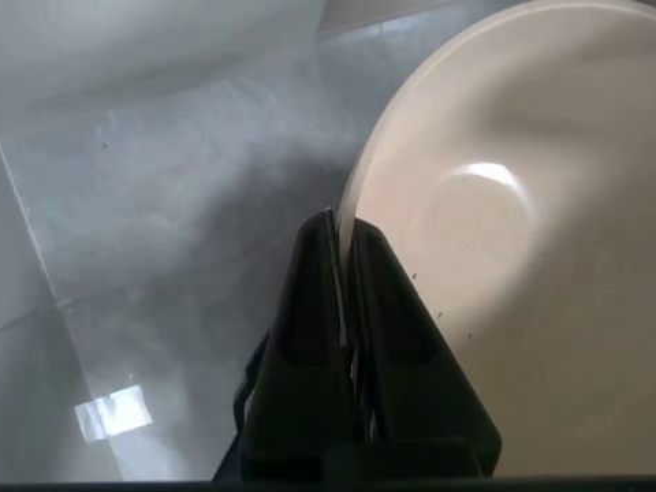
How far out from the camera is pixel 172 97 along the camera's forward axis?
1.991 feet

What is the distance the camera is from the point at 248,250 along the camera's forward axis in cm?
66.1

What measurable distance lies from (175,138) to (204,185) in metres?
0.07

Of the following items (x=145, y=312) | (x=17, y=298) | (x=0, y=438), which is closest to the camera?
(x=0, y=438)

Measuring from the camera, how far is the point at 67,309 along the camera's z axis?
2.085 feet

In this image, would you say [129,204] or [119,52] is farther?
[129,204]

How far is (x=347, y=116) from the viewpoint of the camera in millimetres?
645

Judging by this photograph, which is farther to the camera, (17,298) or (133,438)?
(133,438)

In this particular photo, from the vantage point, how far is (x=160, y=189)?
0.63 metres

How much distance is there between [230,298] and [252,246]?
0.09 metres

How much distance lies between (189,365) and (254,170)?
320 mm

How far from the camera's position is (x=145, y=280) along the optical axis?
64.5 cm

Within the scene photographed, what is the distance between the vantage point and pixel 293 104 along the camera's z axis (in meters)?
0.63

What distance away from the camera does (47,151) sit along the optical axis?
1.956ft

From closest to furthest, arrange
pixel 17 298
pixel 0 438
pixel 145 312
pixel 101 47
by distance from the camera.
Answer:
pixel 101 47 → pixel 0 438 → pixel 17 298 → pixel 145 312

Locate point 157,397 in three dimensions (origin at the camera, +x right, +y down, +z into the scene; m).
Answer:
(-0.270, 0.239, 0.684)

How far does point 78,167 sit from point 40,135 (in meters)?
0.06

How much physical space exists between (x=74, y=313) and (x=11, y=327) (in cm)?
9.9

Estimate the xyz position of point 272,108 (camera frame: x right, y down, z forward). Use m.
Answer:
(-0.080, -0.195, 0.628)

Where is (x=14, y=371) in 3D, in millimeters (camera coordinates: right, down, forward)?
(-393, 156, 530)

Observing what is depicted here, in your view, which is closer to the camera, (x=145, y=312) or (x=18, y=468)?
(x=18, y=468)

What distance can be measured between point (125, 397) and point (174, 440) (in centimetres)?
11.0

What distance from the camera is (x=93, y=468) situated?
63.7 cm
